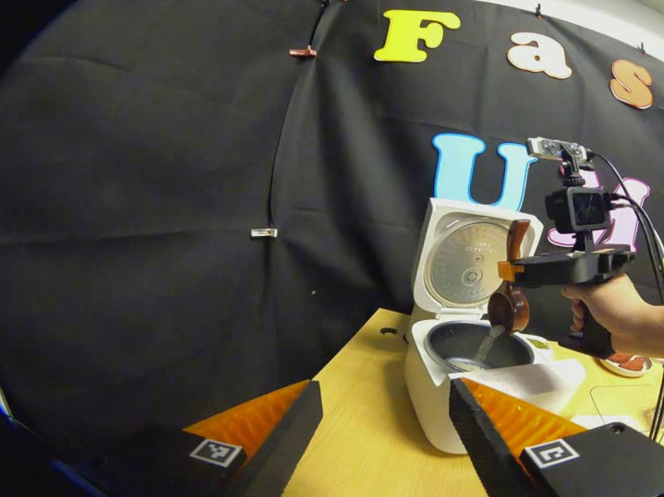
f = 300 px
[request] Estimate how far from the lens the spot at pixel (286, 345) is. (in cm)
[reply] 105.9
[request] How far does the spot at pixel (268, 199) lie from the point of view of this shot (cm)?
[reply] 96.2
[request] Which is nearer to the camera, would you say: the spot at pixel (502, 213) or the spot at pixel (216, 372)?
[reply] spot at pixel (502, 213)
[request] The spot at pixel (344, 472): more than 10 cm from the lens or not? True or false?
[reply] True.
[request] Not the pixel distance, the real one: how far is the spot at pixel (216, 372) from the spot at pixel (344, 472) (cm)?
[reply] 68.7
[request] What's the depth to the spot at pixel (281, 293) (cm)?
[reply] 103.6
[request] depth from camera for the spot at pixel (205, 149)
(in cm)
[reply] 69.9
